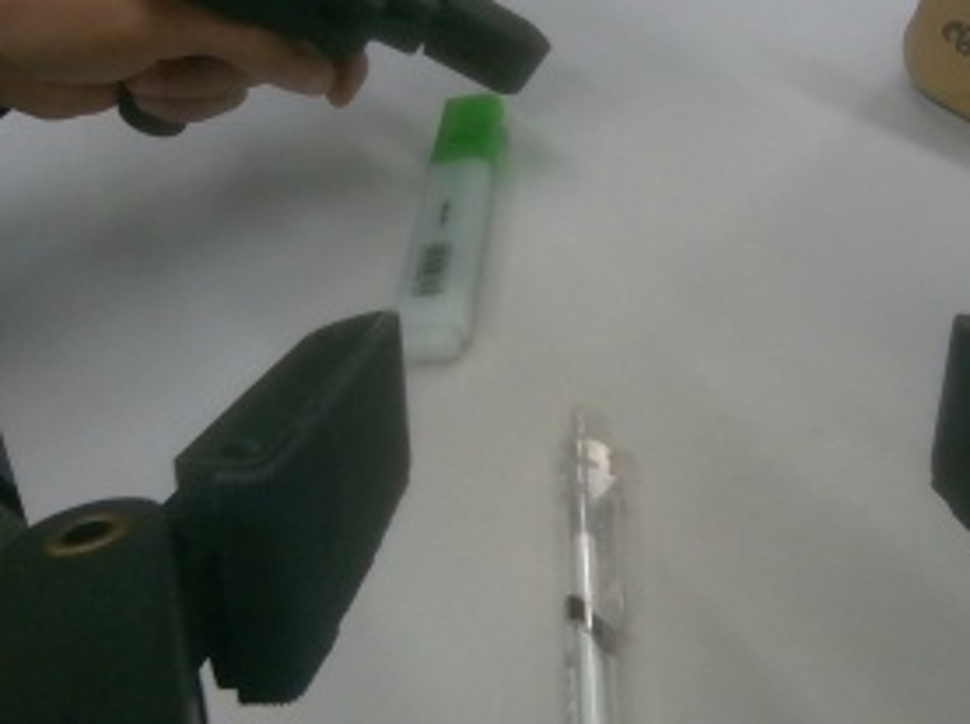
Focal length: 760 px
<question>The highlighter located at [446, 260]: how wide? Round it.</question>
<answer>~1 in</answer>
